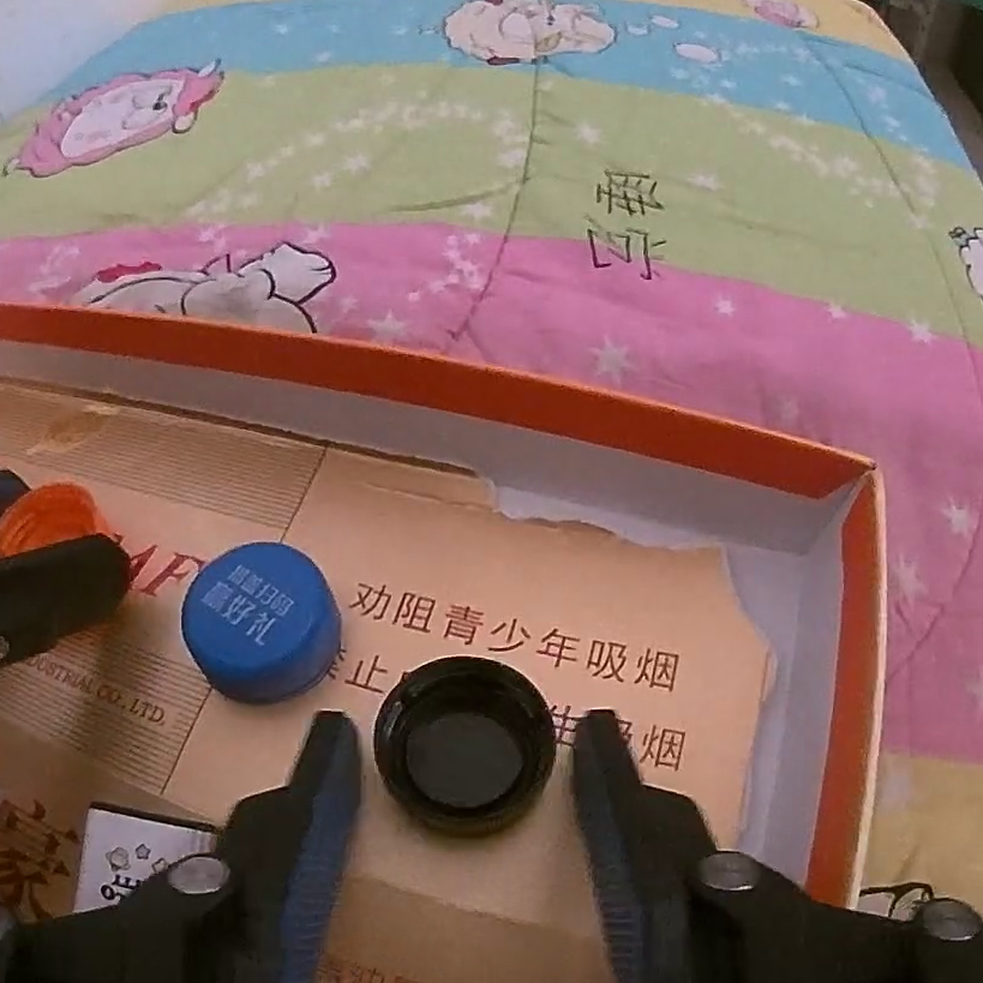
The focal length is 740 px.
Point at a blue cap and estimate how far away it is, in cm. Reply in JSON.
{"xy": [261, 616], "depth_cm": 12.9}
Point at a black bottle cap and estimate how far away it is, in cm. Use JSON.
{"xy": [461, 739], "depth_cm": 12.0}
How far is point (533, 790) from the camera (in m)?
0.12
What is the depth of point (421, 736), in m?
0.12
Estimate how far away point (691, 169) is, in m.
0.22
